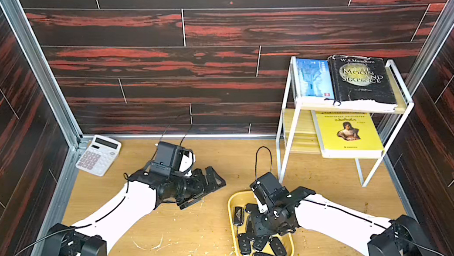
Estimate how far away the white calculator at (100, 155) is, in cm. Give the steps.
Physical span ≈ 14.8 cm
Endpoints: (89, 172), (111, 138)
Apparent span = √((111 − 89)² + (172 − 138)²) = 40 px
Focal length ≈ 320 px
Distance = focal length × physical span ÷ apparent span = 320 × 14.8 ÷ 40 = 118.4 cm
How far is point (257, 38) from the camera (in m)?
0.94
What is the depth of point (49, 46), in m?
0.97
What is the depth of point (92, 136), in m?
1.19
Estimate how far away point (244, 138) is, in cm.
125.4
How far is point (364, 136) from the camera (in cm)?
96.1
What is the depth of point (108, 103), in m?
1.15
